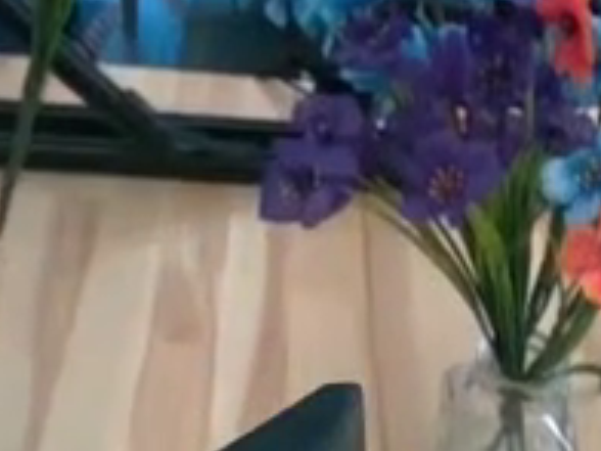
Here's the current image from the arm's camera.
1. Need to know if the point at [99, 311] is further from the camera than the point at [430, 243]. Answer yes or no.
yes
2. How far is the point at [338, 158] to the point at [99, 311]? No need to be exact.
about 37 cm
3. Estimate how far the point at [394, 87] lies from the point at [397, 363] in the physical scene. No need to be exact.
about 32 cm
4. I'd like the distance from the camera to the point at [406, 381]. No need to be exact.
about 62 cm
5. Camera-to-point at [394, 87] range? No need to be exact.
about 35 cm
